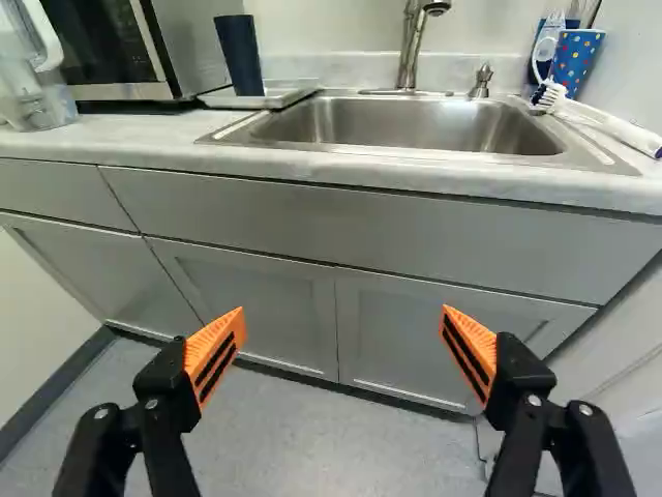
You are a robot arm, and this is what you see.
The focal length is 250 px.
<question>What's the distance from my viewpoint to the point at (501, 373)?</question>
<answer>11.2 centimetres.</answer>
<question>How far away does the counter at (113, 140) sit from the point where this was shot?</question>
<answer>44.2 centimetres.</answer>
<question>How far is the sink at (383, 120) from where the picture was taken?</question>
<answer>70.9 centimetres.</answer>
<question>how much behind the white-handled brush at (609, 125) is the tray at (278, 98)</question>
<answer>15.5 centimetres.</answer>
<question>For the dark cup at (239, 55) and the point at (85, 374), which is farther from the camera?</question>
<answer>The point at (85, 374).</answer>
